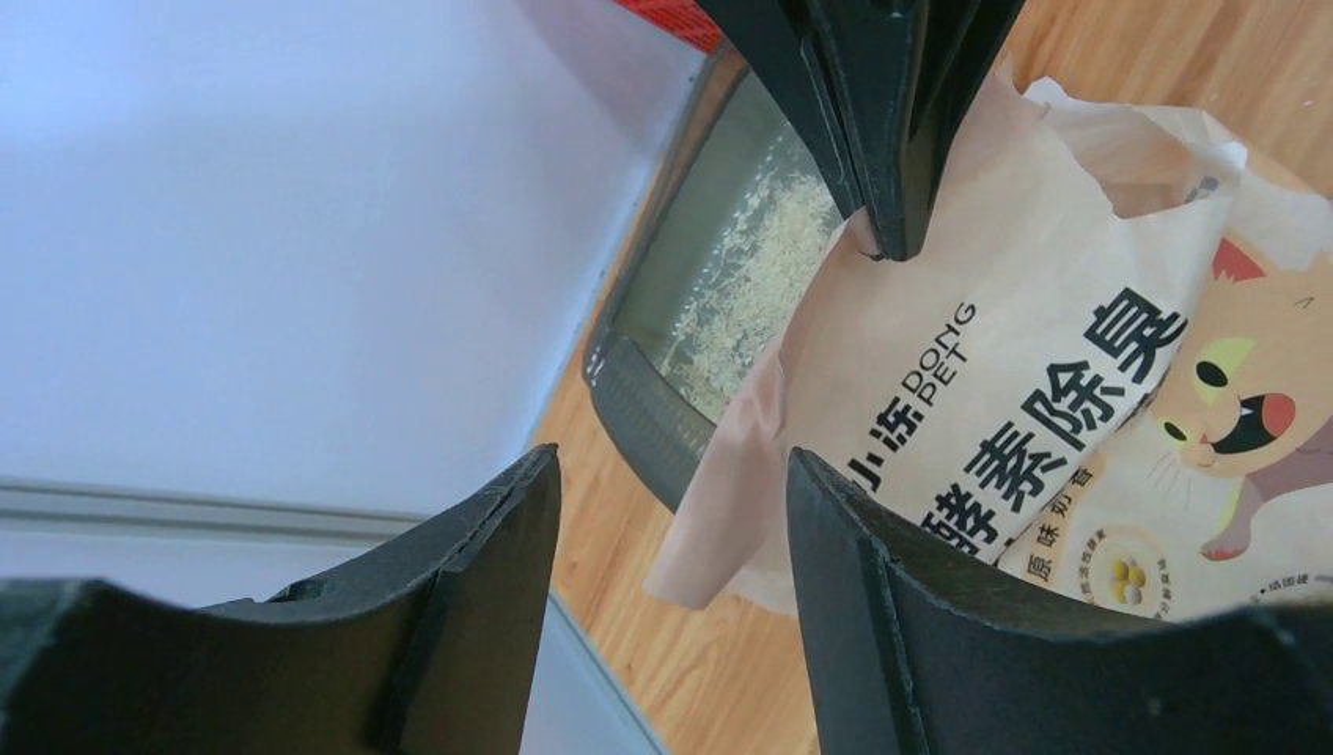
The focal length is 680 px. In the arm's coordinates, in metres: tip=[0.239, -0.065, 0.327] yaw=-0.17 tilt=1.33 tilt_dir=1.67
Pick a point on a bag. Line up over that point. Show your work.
Bag: at (956, 368)
Spot straight below the gripper: (1108, 551)
Gap right in the picture ≈ 0.026 m, ignoring height (the point only appears left of the landing spot because of the viewpoint)
Gap up in the picture ≈ 0.040 m
Picture right, in the arm's axes = (cos(yaw), sin(yaw)) = (cos(-0.17), sin(-0.17)) = (0.986, -0.169)
Picture up, in the arm's axes = (-sin(yaw), cos(yaw)) = (0.169, 0.986)
Move = gap right · picture right + gap up · picture up = 0.026 · (0.986, -0.169) + 0.040 · (0.169, 0.986) = (0.032, 0.035) m
New position = tip + move = (0.239, -0.065) + (0.032, 0.035) = (0.271, -0.030) m
Length of the move = √(0.032² + 0.035²) = 0.047 m
Lined up before moving (within 0.02 m)? 0.047 ≥ 0.02, so no
